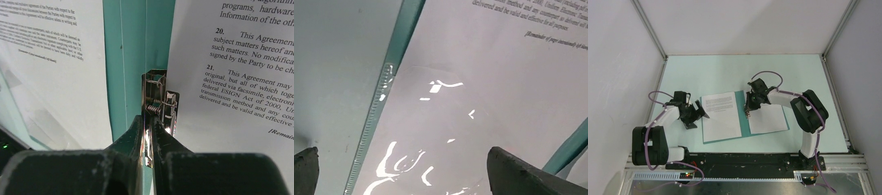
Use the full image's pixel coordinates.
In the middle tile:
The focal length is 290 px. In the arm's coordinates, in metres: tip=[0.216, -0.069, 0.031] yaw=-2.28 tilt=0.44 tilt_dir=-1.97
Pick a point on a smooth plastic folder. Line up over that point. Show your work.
Smooth plastic folder: at (411, 18)
Where the gripper would land: (384, 123)
Gap right in the image ≈ 0.014 m
Gap up in the image ≈ 0.060 m
Image right, in the arm's axes = (cos(yaw), sin(yaw)) = (cos(-2.28), sin(-2.28)) = (-0.651, -0.759)
Image up, in the arm's axes = (-sin(yaw), cos(yaw)) = (0.759, -0.651)
Move = gap right * image right + gap up * image up = 0.014 * (-0.651, -0.759) + 0.060 * (0.759, -0.651) = (0.036, -0.050) m
New position = tip + move = (0.216, -0.069) + (0.036, -0.050) = (0.252, -0.119) m
Length of the move = sqrt(0.036^2 + (-0.050)^2) = 0.062 m
Already lined up (within 0.02 m)? 0.062 >= 0.02, so no
